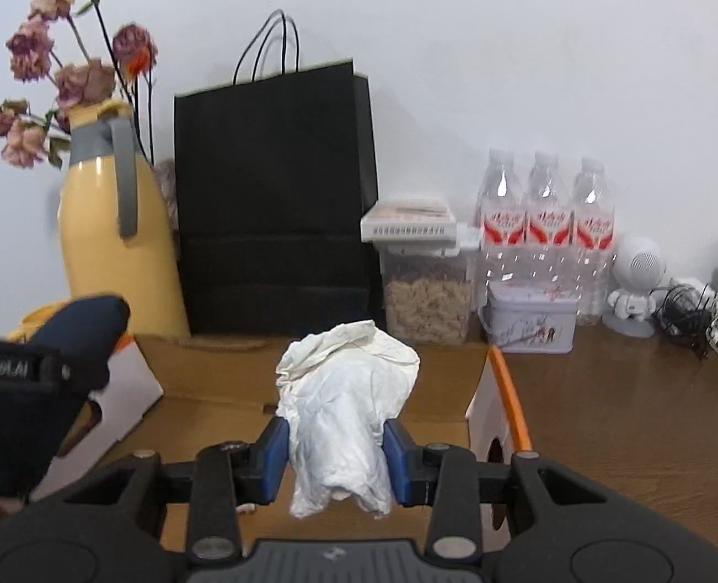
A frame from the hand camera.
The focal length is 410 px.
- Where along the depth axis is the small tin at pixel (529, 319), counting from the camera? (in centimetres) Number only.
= 42.9
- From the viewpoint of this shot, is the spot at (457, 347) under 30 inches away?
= Yes.
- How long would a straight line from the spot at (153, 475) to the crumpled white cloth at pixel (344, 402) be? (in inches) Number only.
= 2.6
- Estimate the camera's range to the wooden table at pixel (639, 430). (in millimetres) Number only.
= 285
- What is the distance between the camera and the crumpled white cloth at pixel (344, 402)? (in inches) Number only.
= 5.0
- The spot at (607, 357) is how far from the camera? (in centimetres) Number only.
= 41.5
